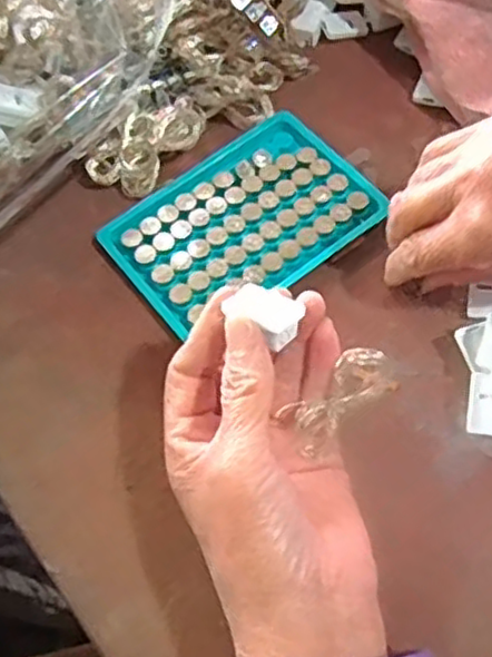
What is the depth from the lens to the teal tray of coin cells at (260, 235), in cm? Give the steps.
Edges: (140, 295), (346, 160)
Actual span across the view ≈ 13.2 cm
Span in the image = √((346 − 140)² + (295 − 160)²) = 246 px
Focal length ≈ 750 px
Distance = focal length × actual span / span in the image = 750 × 13.2 / 246 = 40.2 cm
